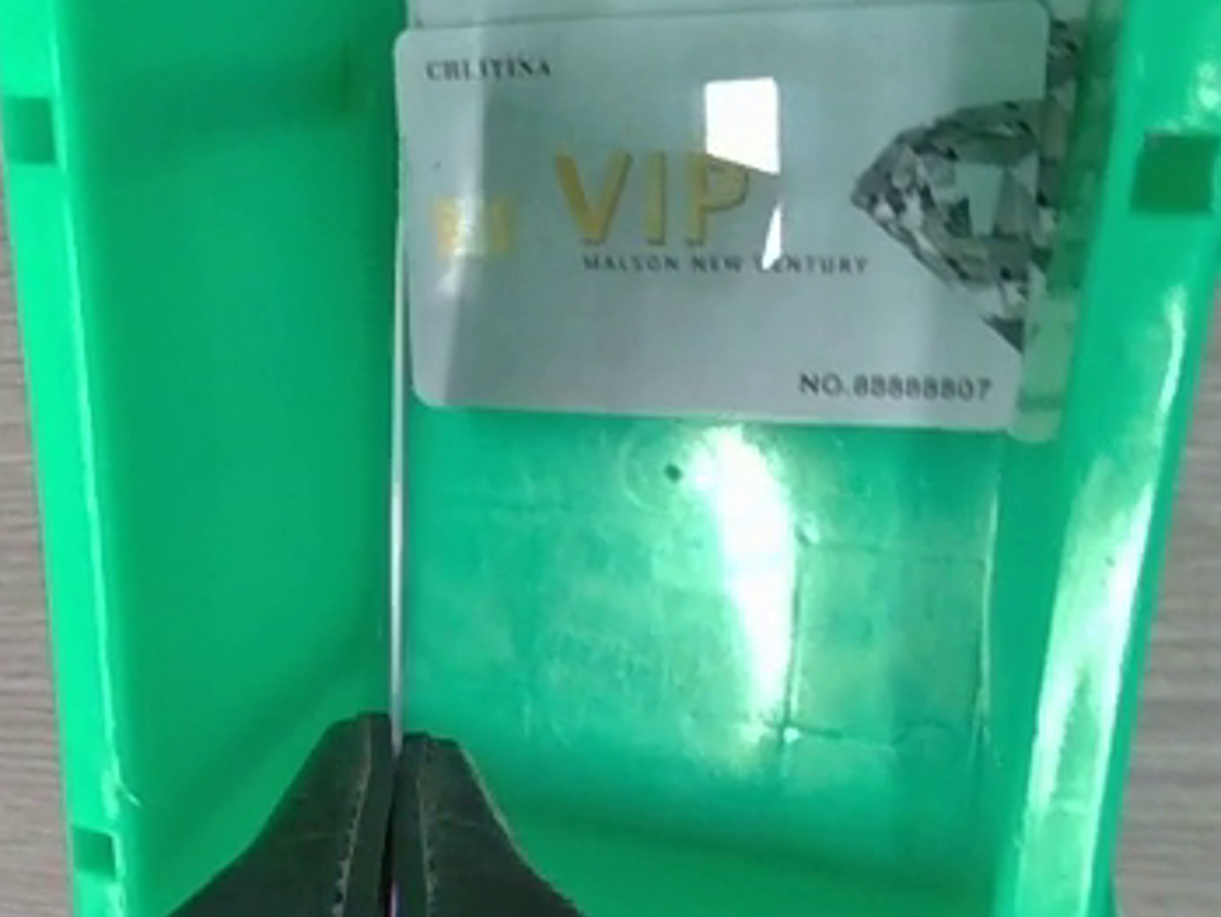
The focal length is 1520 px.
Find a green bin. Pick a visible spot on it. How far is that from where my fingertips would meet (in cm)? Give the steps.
Where the fingertips would meet: pixel (386, 758), depth ≈ 14.9 cm
Green bin: pixel (764, 635), depth ≈ 23.4 cm
Ahead = object depth − fingertip depth = 23.4 − 14.9 = 8.5 cm
Right of the fingertips ≈ 5.7 cm
Down from the fingertips ≈ -0.9 cm
Straight-line distance = √(ahead² + right² + down²) = √(8.5² + 5.7² + (-0.9)²) = 10.3 cm
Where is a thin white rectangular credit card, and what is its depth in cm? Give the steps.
Pixel: (722, 204)
Edges: (722, 15), (722, 414)
Span in the image = 414 − 15 = 399 px
Physical span ≈ 5.3 cm
Depth = focal length × physical span / span in the image = 1520 × 5.3 / 399 = 20.2 cm
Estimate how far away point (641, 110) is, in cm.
20.4
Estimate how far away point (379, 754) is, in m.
0.13
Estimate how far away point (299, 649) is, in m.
0.23
